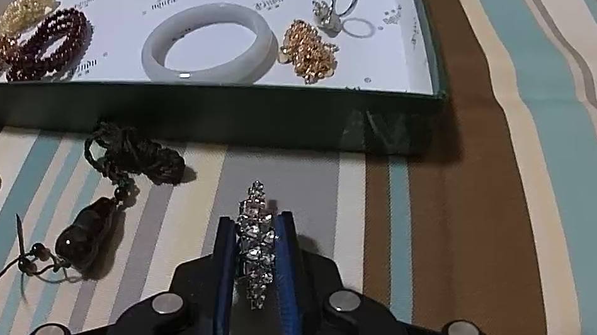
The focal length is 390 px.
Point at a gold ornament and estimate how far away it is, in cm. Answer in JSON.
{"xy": [312, 56], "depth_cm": 18.5}
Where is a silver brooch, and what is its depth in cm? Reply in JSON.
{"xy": [256, 229], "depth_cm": 12.6}
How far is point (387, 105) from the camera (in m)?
0.127
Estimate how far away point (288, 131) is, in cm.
14.8
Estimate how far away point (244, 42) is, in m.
0.208
